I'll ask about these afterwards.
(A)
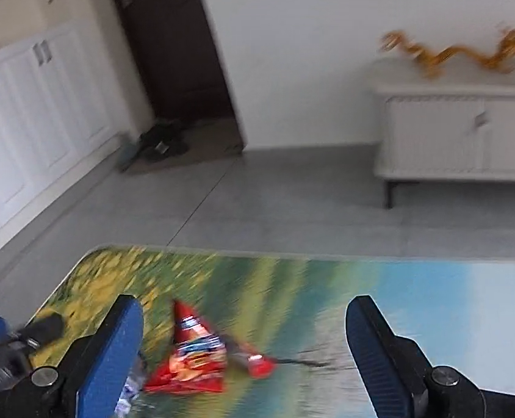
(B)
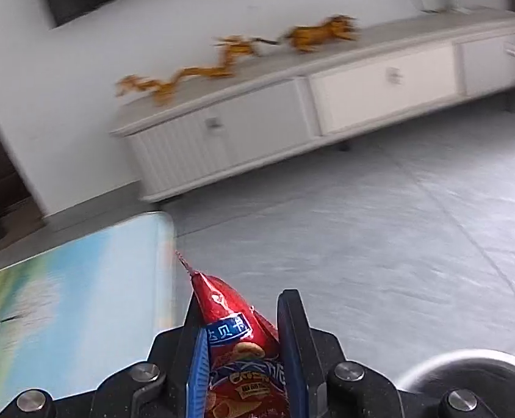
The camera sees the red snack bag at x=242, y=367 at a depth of 0.3 ft.
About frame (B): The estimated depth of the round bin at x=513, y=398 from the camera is 1.1 ft.
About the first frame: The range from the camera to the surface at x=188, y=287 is 1.3 ft.
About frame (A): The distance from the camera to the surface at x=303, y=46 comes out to 4.1 ft.
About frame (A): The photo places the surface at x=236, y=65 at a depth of 4.6 ft.
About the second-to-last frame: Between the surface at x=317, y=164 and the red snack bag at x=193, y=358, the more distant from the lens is the surface at x=317, y=164.
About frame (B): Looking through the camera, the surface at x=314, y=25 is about 4.3 ft away.
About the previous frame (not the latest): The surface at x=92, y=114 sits 7.2 ft from the camera.
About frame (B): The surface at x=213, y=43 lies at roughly 4.2 ft from the camera.
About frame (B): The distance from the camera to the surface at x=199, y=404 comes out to 0.3 ft.
